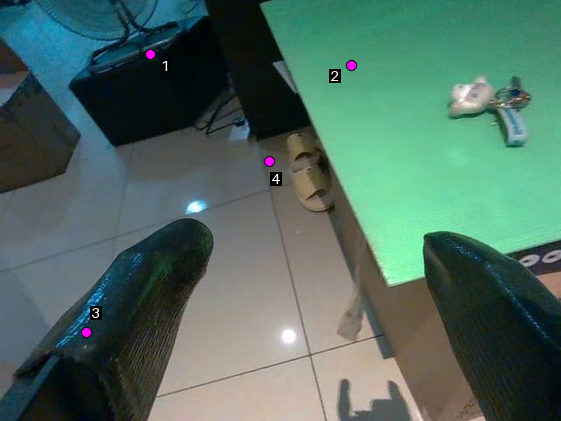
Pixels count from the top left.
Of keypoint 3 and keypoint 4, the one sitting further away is keypoint 4.
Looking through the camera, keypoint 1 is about 1222 mm away.
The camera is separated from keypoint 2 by 457 mm.
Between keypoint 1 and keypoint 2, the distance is 1006 mm.
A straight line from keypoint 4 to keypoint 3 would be 1144 mm long.
